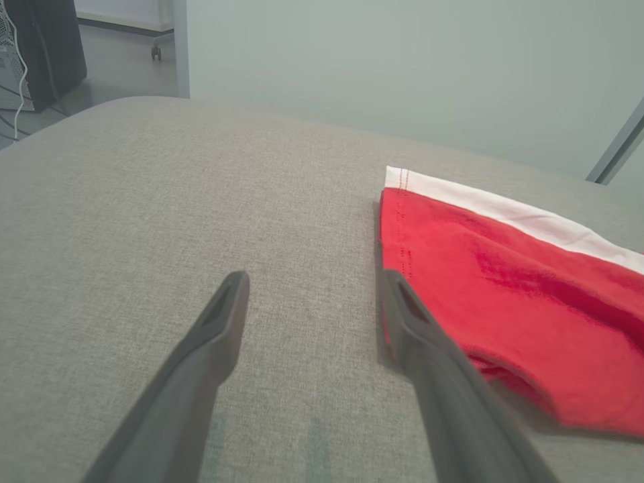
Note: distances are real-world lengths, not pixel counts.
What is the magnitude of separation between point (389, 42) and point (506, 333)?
0.585 m

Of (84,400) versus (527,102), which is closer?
(84,400)

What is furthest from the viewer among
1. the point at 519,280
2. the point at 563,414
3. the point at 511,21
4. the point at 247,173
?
the point at 511,21

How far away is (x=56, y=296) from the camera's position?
0.176 m

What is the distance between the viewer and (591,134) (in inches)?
27.34

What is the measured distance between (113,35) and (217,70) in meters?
2.314

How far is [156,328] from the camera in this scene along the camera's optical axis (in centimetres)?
17.2

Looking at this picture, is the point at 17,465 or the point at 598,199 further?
the point at 598,199

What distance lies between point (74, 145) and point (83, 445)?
272 mm

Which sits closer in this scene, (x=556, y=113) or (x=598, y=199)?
(x=598, y=199)

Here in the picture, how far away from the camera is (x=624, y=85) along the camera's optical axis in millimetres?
631

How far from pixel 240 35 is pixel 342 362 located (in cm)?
64.0

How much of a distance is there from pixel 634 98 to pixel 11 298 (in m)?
0.988

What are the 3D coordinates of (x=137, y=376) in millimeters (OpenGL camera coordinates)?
(-87, -64, -154)

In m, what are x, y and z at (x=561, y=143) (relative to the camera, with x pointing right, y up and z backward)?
(0.520, 0.214, -0.709)

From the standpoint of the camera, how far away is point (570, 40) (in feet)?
1.927

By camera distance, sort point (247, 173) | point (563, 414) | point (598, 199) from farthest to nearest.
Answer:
point (598, 199)
point (247, 173)
point (563, 414)

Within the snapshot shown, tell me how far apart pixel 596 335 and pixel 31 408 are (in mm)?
312

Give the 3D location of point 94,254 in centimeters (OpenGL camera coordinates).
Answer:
(-14.0, -0.8, -19.9)

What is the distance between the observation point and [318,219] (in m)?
0.257

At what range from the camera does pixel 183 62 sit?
2.115ft

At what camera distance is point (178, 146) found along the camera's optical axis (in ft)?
1.032

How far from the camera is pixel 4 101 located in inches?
40.50
